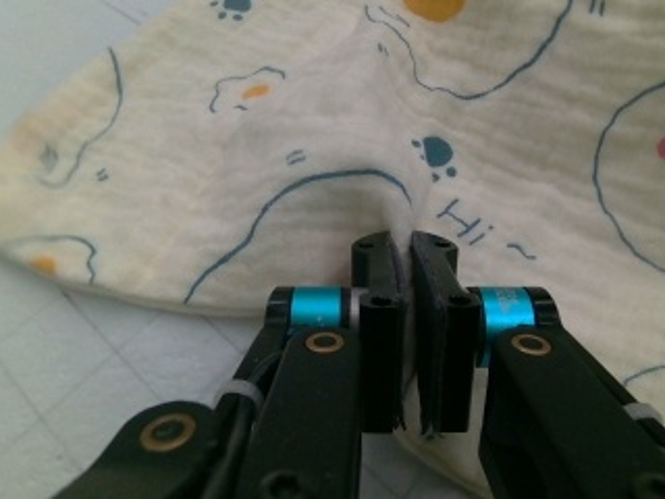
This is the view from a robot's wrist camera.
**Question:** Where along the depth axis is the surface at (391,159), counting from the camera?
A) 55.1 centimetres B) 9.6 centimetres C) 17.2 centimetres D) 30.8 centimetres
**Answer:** B

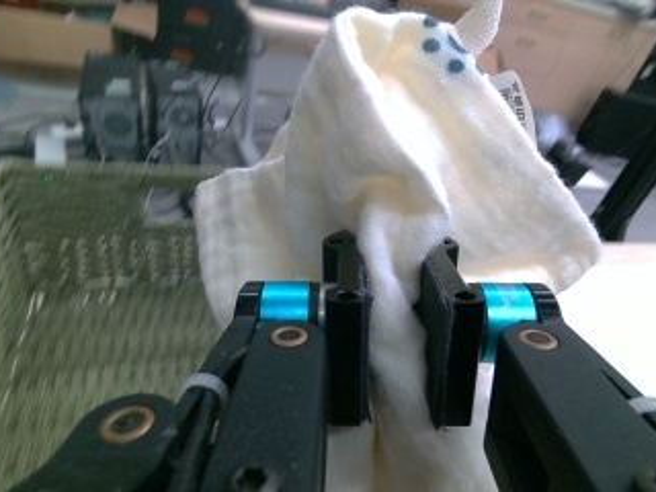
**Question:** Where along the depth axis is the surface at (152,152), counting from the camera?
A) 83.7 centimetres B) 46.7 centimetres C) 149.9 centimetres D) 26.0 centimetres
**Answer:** C

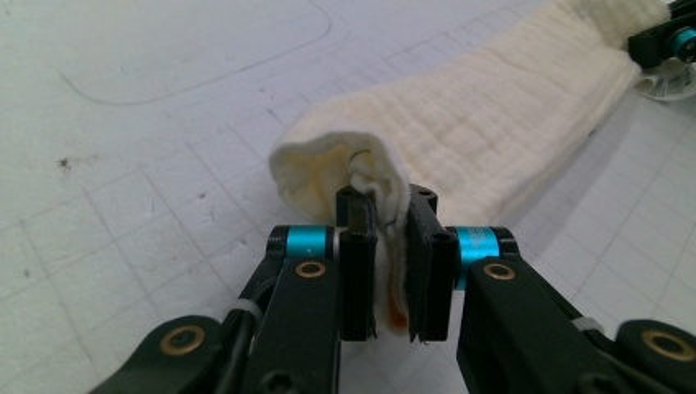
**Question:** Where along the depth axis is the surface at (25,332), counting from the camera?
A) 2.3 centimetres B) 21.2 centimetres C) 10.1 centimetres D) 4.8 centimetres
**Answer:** C

